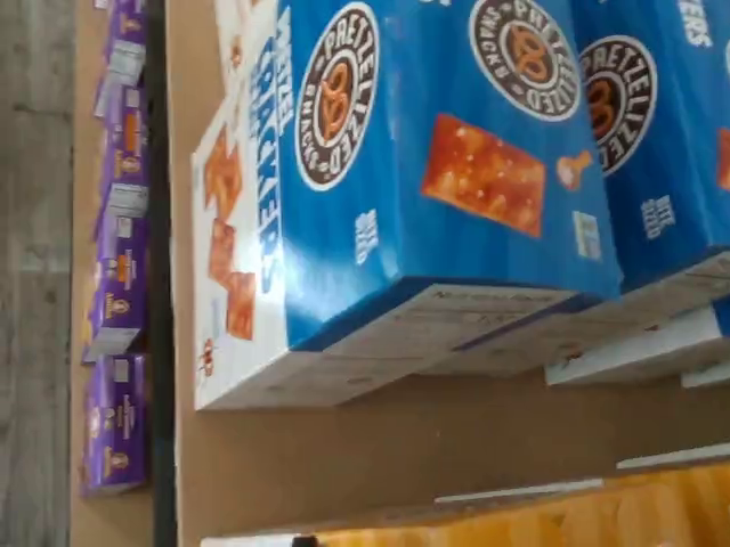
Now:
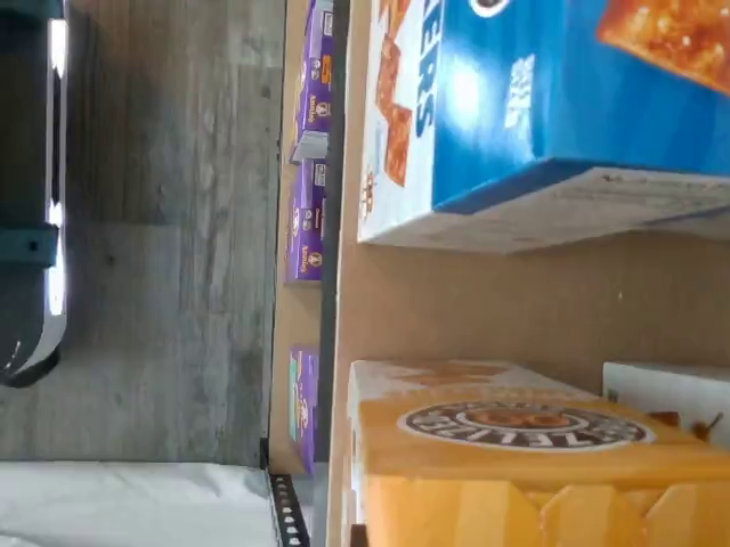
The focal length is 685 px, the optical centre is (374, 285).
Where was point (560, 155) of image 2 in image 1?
[409, 274]
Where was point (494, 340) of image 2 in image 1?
[335, 491]
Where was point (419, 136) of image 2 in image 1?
[266, 292]
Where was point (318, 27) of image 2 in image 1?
[112, 230]
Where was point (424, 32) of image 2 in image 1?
[261, 210]
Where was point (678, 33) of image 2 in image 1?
[474, 188]
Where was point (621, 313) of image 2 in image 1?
[441, 451]
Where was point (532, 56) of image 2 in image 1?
[373, 210]
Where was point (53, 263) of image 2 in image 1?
out of view
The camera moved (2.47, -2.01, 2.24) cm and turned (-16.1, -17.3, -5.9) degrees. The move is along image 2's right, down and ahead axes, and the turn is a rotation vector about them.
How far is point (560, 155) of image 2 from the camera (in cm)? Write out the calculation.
In image 1: (409, 274)
Lens distortion: small
Corrected for the turn = (409, 274) rotated by (16.1, 17.3, 5.9) degrees = (646, 82)
Disparity in x = 646 - 560 = 86 px
Pixels from centre = 646 - 374 = 272 px
Depth = (focal length × move right - pixels from centre × move ahead) / disparity = (685 × 2.47 - 272 × 2.24) / 86 = (1691.95 - 609.28) / 86 = 1082.67 / 86 = 12.6 cm
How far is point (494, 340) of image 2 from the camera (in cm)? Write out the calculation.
In image 1: (335, 491)
Lens distortion: small
Corrected for the turn = (335, 491) rotated by (16.1, 17.3, 5.9) degrees = (532, 300)
Disparity in y = 300 - 340 = -40 px
Pixels from centre = 300 - 285 = 15 px
Depth = (focal length × move down - pixels from centre × move ahead) / disparity = (685 × (-2.01) - 15 × 2.24) / (-40) = (-1376.85 - 33.6) / (-40) = -1410.45 / (-40) = 35.3 cm
